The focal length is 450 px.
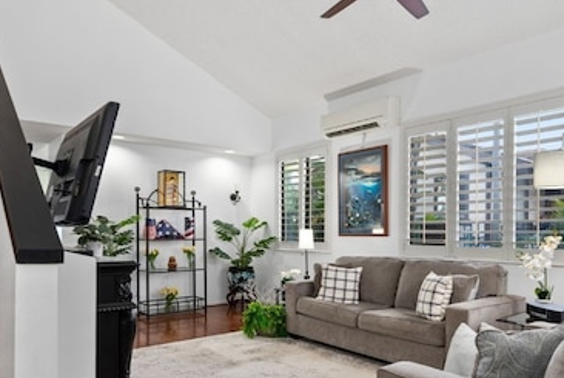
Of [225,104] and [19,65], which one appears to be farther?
[225,104]

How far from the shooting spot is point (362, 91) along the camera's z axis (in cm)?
598

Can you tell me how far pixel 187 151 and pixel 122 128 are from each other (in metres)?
1.40

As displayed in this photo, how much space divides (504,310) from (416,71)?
2.85m

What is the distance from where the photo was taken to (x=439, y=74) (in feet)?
16.8

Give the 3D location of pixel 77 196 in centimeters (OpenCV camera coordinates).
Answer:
(-91, 4, 199)

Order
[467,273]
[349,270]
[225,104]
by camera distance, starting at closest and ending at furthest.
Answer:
[467,273], [349,270], [225,104]

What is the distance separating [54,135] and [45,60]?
92 centimetres

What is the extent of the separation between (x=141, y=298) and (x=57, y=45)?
11.6 ft

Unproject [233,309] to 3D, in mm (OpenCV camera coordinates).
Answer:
(-769, 1904, 6926)

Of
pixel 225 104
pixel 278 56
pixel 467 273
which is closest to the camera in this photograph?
pixel 467 273

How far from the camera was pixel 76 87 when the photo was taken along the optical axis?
5.60 meters

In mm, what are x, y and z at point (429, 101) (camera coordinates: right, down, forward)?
(1646, -966, 5189)

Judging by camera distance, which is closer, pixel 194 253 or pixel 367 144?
pixel 367 144

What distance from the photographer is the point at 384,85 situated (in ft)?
18.8

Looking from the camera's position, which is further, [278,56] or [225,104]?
[225,104]

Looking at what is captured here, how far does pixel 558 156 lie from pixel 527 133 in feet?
3.59

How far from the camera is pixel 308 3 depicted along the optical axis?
477 centimetres

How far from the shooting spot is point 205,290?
680 centimetres

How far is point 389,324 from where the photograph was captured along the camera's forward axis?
3.96 meters

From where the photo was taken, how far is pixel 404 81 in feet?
18.0

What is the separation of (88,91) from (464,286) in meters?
4.85

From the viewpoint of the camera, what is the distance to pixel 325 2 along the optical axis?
4.67 meters
